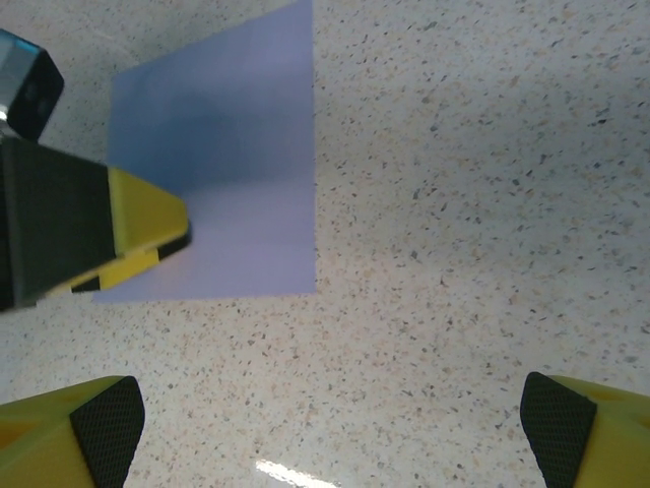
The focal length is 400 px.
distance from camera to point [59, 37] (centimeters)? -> 39.4 centimeters
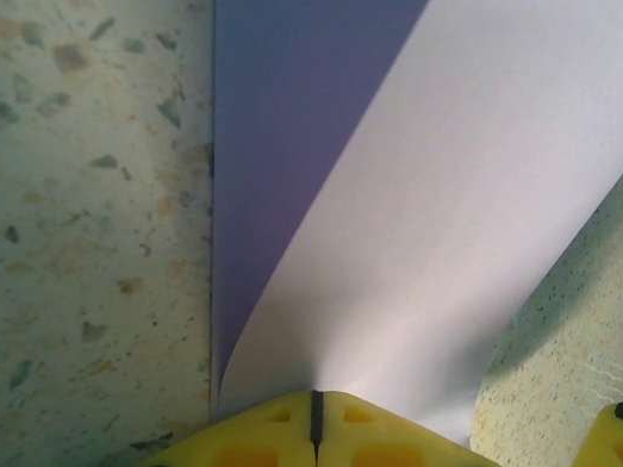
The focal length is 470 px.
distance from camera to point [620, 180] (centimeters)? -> 20.6 centimeters
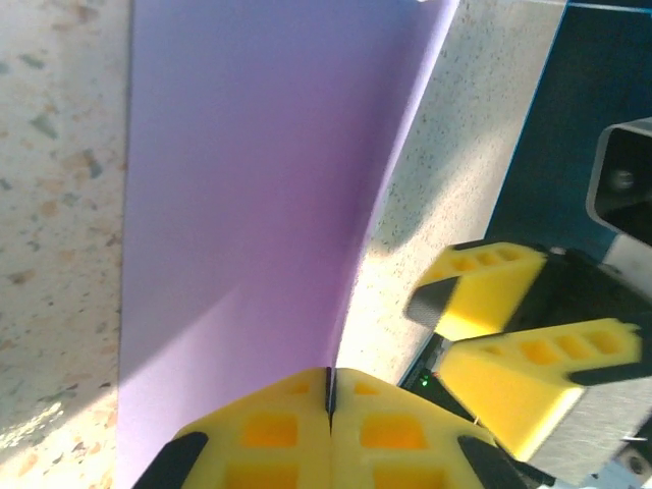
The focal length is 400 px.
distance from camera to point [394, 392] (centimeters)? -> 7.6 centimeters
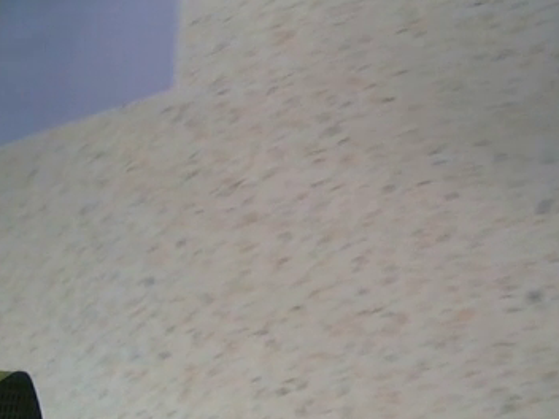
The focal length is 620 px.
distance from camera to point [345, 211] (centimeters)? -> 26.3 centimeters
